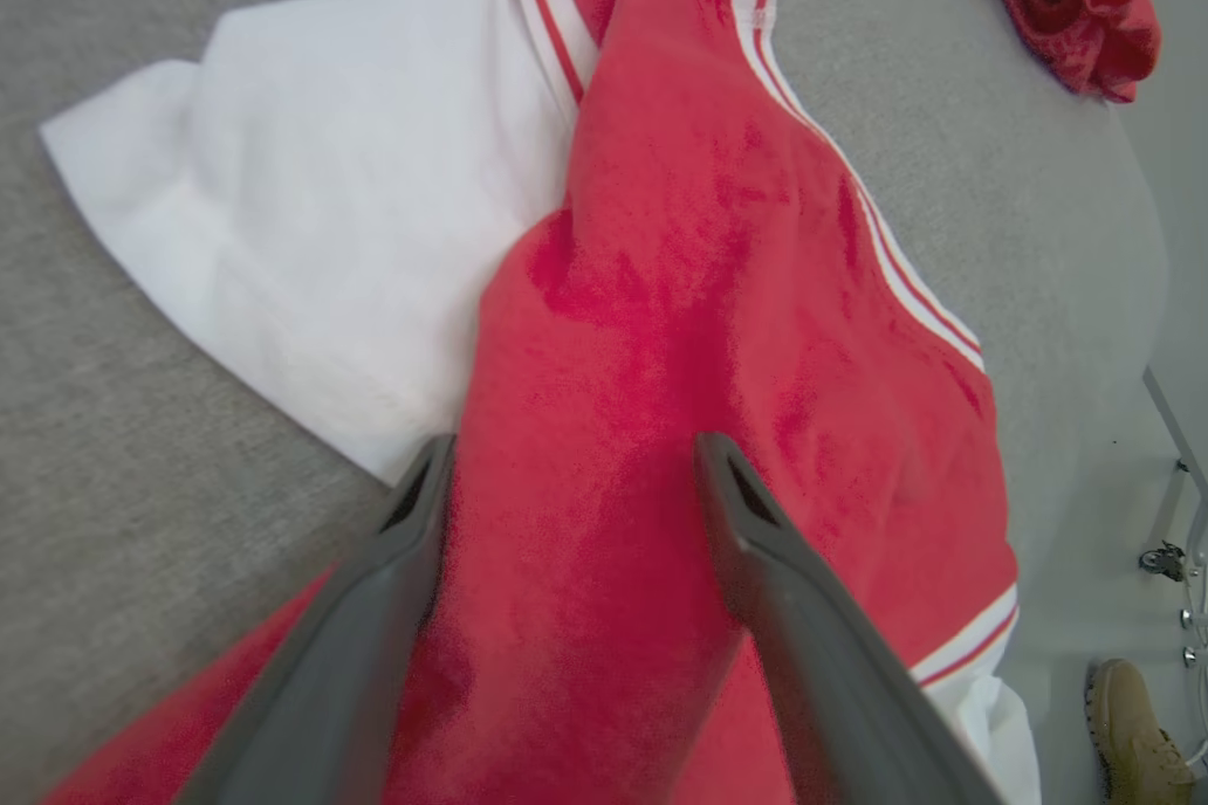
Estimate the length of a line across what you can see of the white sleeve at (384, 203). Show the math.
True span ~ 9.9 cm
Edge pixels: (177, 328), (570, 92)
Apparent span = sqrt((570 - 177)**2 + (328 - 92)**2) = 458 px
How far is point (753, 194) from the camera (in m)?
0.135
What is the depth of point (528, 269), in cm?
11.6
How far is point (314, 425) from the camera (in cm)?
10.4
